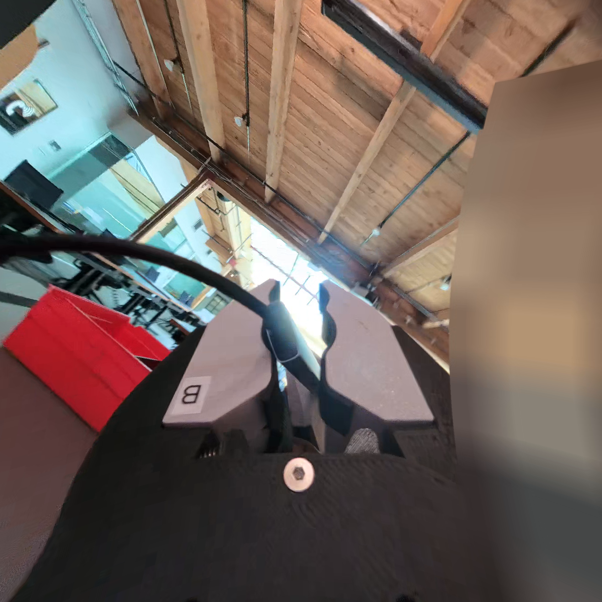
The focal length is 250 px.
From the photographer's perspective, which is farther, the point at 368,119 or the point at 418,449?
the point at 368,119

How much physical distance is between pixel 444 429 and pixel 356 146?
11.447 ft

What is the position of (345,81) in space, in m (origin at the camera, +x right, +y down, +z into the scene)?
(0.440, -2.149, 2.468)

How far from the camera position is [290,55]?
8.298ft

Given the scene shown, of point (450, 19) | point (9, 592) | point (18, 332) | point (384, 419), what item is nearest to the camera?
point (384, 419)

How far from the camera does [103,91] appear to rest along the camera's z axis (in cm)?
421.1

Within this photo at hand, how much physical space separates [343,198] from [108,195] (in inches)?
175.21

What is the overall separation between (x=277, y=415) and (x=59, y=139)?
20.668 ft

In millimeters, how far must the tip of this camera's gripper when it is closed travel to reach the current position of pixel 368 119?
3173

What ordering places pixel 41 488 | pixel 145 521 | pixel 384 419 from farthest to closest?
pixel 41 488, pixel 384 419, pixel 145 521

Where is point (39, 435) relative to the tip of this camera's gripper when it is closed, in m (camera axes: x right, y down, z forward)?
(-0.287, 0.153, 0.123)

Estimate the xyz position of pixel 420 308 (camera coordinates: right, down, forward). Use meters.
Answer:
(2.084, 0.134, 4.400)

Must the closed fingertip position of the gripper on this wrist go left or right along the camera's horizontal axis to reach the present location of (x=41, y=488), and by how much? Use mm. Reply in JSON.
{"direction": "left", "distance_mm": 235}

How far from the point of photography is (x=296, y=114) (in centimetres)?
313.5

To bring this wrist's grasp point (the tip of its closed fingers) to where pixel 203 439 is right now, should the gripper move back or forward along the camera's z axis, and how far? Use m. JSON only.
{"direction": "back", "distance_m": 0.099}

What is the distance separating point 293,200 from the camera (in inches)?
181.67

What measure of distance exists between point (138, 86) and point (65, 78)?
3.560 ft

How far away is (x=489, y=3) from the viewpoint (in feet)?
5.195

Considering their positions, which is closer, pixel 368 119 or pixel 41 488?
pixel 41 488

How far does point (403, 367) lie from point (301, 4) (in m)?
3.348

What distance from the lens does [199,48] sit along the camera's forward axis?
3011mm

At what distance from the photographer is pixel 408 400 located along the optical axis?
70mm

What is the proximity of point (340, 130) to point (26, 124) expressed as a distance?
4584 millimetres

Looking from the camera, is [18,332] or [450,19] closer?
[18,332]

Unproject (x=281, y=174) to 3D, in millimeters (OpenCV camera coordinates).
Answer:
(-336, -2138, 4267)

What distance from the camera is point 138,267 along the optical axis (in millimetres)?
4809

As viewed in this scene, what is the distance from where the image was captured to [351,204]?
3.755 m
